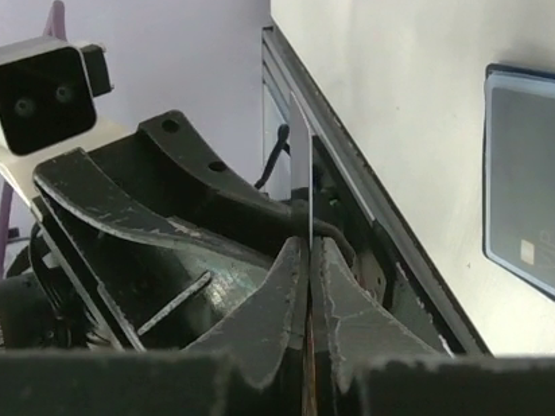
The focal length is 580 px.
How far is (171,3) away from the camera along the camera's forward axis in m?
0.682

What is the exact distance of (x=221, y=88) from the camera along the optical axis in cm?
77.5

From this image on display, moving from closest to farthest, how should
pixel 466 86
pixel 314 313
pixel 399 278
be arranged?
1. pixel 314 313
2. pixel 466 86
3. pixel 399 278

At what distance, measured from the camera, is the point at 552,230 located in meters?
0.245

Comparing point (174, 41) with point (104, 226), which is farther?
point (174, 41)

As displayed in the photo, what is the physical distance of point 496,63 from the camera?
27.6 centimetres

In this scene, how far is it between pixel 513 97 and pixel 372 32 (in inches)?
7.15

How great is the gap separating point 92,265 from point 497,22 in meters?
0.211

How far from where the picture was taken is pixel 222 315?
196 millimetres

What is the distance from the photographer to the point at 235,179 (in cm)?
23.2

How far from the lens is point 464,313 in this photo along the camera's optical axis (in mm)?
368

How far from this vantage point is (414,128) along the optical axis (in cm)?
37.7

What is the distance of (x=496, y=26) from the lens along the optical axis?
0.887ft

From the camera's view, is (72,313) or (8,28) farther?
(8,28)

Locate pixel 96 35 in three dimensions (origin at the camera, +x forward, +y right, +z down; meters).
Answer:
(0.680, -0.208, -0.200)

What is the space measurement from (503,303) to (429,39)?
0.517 ft

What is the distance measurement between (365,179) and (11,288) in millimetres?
294

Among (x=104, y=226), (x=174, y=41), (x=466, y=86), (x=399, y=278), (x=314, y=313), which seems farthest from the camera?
(x=174, y=41)

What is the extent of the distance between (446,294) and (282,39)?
1.359 feet

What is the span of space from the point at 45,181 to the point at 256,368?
0.588ft

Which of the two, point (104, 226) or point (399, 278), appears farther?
point (399, 278)

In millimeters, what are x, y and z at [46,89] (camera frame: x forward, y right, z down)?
(255, -99, -51)

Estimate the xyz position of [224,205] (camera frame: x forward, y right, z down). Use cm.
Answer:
(22.2, -1.9, -0.1)
